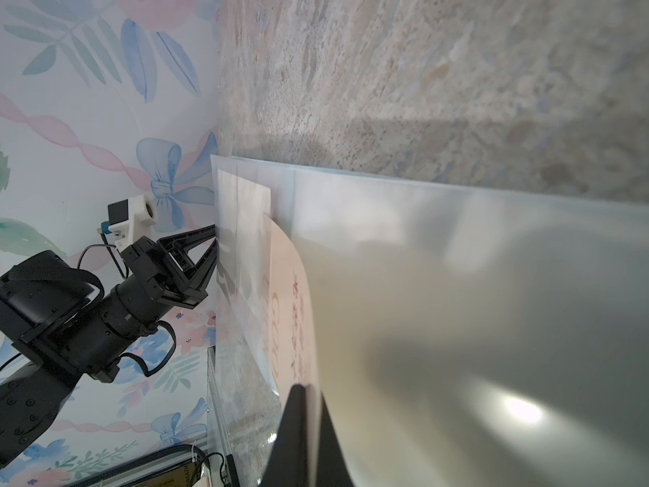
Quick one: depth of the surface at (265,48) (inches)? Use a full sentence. Looking through the camera, the surface at (265,48) is about 8.4 in away.
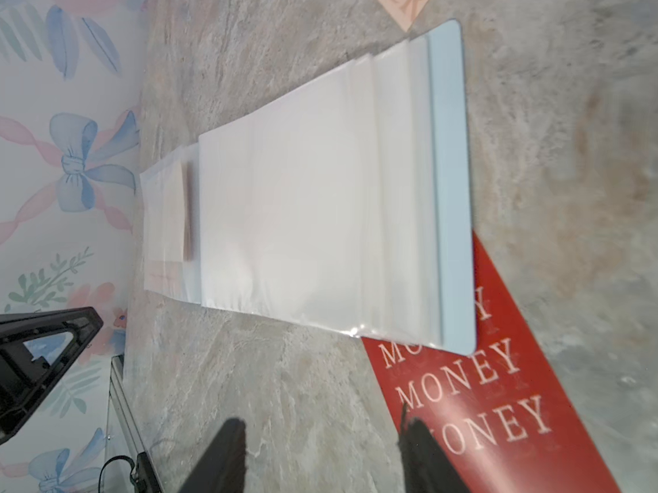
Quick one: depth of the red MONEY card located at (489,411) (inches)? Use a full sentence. Looking through the camera, the red MONEY card located at (489,411) is about 6.9 in away.
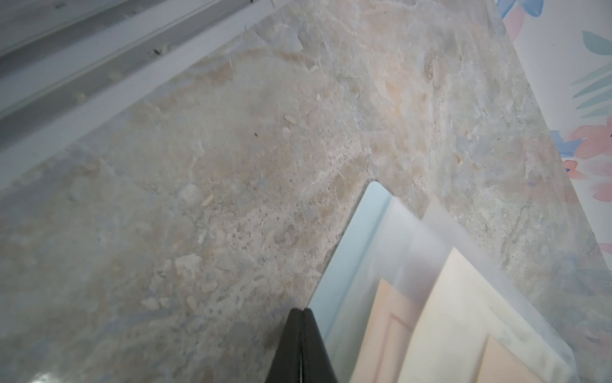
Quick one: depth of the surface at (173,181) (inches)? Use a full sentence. Looking through the camera, the surface at (173,181) is about 3.2 in away.
